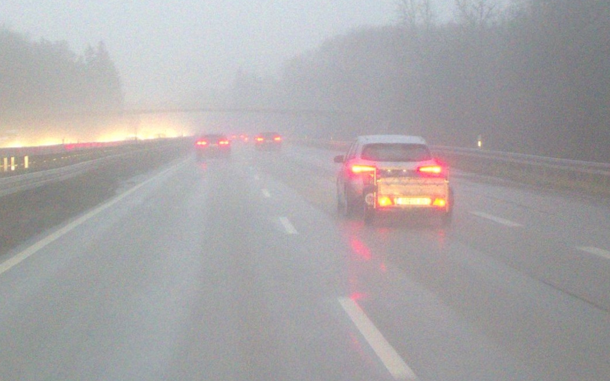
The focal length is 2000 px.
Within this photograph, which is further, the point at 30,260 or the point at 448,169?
the point at 448,169

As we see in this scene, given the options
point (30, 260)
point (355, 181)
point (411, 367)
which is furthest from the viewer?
point (355, 181)

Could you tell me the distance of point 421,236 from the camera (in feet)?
105

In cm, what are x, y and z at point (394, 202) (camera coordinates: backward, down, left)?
(-3225, 19, -144)

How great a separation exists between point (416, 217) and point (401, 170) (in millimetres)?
3145

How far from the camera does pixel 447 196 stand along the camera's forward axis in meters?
32.0

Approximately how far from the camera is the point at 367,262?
32.0 m

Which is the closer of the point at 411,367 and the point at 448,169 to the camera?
the point at 411,367

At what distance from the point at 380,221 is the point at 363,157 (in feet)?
3.48

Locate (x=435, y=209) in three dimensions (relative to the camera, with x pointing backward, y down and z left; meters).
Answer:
(-32.03, 0.31, -2.09)

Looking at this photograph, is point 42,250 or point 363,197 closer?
point 42,250

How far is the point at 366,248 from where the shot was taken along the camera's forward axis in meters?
31.9

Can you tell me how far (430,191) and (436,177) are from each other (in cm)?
311

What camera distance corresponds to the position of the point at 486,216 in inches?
1259

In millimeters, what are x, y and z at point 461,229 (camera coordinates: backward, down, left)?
(-31975, 622, -2500)

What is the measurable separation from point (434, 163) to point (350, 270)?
153 inches

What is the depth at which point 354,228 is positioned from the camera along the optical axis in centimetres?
3207

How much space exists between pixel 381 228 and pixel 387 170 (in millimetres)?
3091

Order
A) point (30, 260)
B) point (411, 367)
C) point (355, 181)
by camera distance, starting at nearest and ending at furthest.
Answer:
1. point (411, 367)
2. point (30, 260)
3. point (355, 181)

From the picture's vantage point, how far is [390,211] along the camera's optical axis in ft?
105

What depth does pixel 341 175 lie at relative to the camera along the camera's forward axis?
32.0 meters

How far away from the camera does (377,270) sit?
31.9 metres

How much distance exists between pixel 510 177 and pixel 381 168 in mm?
2062
